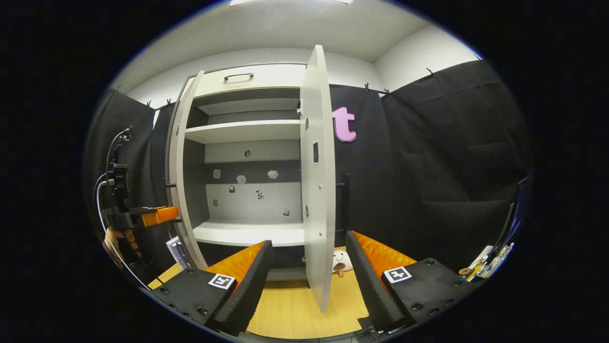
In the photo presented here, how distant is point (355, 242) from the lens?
0.112m

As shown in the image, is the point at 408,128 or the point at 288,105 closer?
the point at 288,105

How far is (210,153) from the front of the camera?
35.3cm

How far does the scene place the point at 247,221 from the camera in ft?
1.188

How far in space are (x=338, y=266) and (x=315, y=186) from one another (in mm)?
326

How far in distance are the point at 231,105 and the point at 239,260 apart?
354 mm

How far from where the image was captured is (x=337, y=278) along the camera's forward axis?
309 mm

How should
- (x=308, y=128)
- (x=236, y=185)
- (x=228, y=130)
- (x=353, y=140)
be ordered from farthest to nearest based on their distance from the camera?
(x=353, y=140)
(x=236, y=185)
(x=228, y=130)
(x=308, y=128)

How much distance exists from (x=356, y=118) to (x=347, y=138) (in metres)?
0.110

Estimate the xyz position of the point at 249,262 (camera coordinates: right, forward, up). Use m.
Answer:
(-0.041, 0.088, -0.072)

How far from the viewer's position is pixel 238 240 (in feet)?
0.820

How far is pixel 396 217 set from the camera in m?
0.530

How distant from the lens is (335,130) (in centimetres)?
49.9

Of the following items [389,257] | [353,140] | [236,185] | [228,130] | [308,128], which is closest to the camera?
[389,257]

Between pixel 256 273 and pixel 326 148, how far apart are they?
0.376ft

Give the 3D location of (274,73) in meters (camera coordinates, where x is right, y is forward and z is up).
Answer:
(-0.060, 0.229, 0.226)

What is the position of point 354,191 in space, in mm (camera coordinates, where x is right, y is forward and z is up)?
(172, 510, -66)

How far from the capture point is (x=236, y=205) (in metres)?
0.375

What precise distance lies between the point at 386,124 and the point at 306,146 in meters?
0.525

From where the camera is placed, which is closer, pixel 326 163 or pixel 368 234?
pixel 326 163

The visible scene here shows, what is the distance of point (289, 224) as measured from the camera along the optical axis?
0.358 metres

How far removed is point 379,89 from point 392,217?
955 millimetres

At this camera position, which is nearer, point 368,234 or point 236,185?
point 236,185
